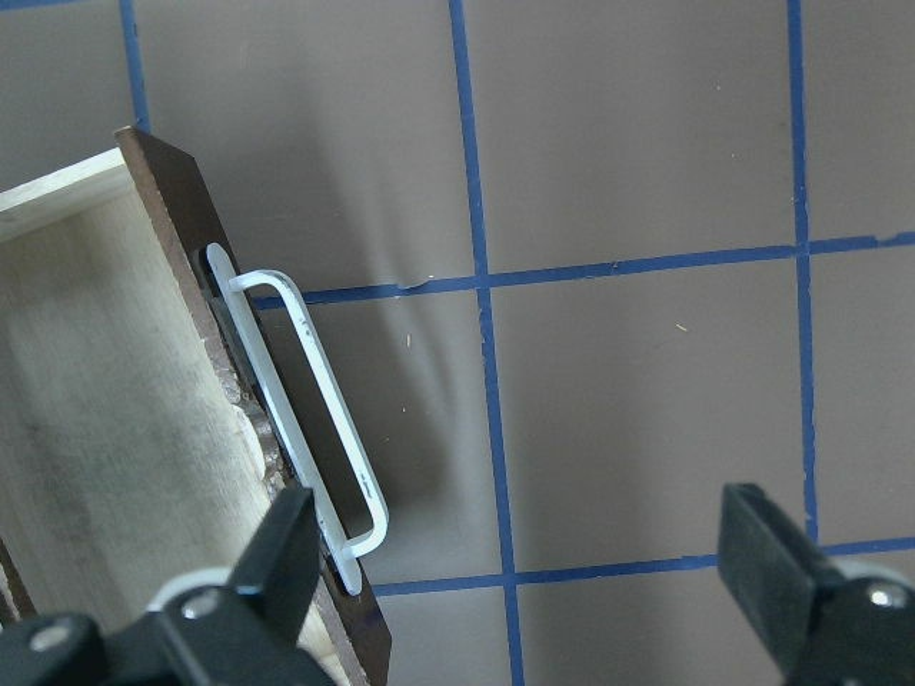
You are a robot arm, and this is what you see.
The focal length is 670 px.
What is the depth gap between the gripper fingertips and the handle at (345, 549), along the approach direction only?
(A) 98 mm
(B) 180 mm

B

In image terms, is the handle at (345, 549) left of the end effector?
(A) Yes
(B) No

A

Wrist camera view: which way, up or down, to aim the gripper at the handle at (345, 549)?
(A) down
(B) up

A

